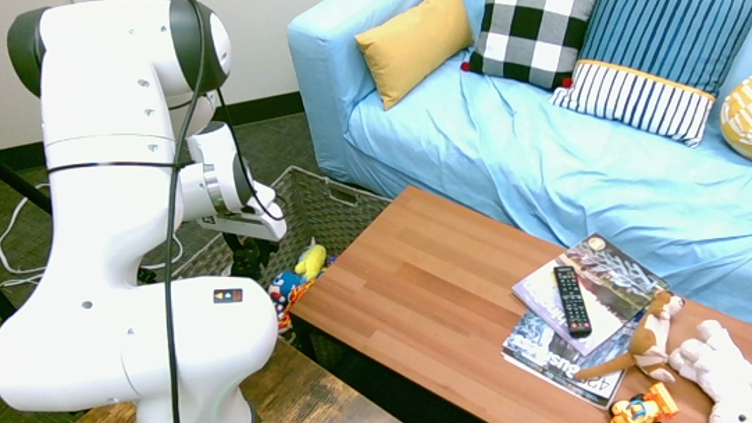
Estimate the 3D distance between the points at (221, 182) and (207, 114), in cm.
21.6
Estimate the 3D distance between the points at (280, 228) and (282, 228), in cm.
1.0
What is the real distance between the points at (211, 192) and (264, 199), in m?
0.153
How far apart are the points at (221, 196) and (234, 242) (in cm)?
26.7
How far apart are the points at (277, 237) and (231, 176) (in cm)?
20.5
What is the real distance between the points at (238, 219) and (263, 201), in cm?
8.5
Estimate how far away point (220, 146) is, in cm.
102.1
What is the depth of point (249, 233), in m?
1.187
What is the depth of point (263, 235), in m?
1.180
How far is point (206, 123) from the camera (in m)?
0.802
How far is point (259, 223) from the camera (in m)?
1.160
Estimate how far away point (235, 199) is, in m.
1.005
